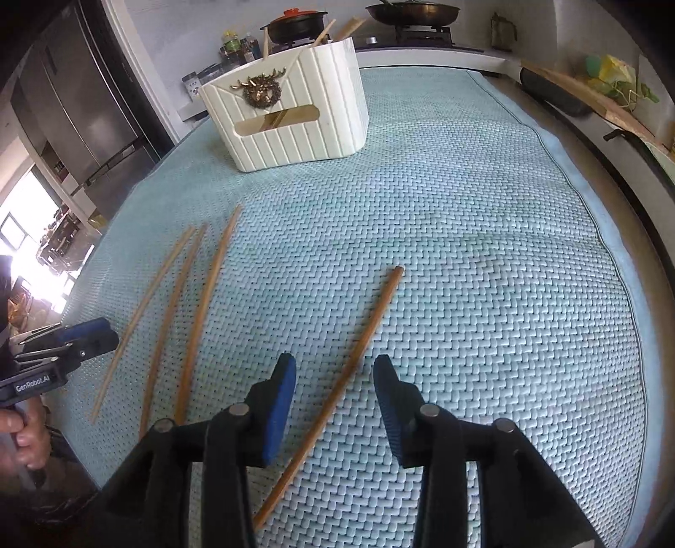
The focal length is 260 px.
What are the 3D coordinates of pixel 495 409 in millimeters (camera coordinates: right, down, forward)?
(83, 61, 104)

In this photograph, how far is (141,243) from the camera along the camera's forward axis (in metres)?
0.272

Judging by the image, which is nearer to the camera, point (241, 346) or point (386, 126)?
point (241, 346)

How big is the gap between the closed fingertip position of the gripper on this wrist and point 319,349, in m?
0.020

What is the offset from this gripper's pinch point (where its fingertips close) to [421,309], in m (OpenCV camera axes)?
(0.050, -0.026, 0.016)

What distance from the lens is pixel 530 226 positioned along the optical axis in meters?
0.157

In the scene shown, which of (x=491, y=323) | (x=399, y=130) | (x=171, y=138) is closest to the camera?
(x=491, y=323)

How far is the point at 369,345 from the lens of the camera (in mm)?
141

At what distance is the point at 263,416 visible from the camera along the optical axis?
0.076 metres

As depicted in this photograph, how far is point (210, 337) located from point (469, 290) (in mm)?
174

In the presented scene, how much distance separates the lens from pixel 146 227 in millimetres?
292

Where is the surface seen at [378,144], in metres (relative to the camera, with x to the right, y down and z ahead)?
(0.050, -0.164, 0.253)

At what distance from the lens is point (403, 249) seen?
0.169 m

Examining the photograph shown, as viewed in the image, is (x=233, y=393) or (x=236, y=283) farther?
(x=236, y=283)

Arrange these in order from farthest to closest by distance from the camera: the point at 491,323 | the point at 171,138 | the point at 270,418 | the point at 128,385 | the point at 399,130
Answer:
the point at 171,138 > the point at 399,130 > the point at 128,385 > the point at 491,323 > the point at 270,418

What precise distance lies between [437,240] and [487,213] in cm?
5.7

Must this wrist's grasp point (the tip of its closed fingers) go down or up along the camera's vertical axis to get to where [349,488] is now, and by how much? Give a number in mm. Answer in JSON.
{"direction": "down", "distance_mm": 61}

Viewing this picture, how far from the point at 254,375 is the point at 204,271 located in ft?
0.347

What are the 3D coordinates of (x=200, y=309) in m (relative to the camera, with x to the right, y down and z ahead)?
(-0.099, 0.013, 0.175)

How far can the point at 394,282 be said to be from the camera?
0.157 metres

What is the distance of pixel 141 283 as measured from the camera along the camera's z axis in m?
0.226

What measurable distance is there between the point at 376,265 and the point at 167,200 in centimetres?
33.6

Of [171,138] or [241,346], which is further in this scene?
[171,138]

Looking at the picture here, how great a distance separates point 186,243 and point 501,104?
0.517m

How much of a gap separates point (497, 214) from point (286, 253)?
0.556ft

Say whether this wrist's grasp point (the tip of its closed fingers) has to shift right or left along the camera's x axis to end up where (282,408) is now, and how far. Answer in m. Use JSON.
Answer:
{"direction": "left", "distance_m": 0.020}

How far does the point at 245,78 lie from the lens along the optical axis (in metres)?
0.170
